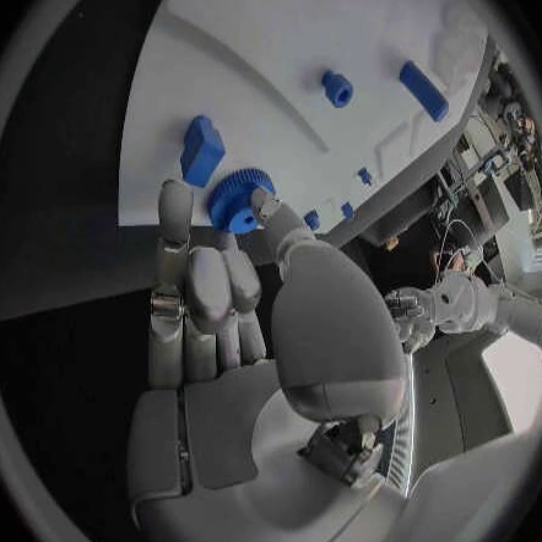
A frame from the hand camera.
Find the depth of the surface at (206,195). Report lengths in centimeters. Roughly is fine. The camera is separated from the surface at (206,195) by 12 cm.
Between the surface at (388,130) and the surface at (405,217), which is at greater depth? Comparing how far the surface at (388,130) and the surface at (405,217) are from the camera, the farther is the surface at (405,217).
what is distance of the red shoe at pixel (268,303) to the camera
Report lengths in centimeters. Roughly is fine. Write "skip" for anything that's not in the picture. skip
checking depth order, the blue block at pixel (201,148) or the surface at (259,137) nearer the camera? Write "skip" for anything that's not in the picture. Looking at the blue block at pixel (201,148) and the surface at (259,137), the camera sits closer to the blue block at pixel (201,148).
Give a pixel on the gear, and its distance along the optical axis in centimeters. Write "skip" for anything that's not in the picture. (237,200), 12 cm
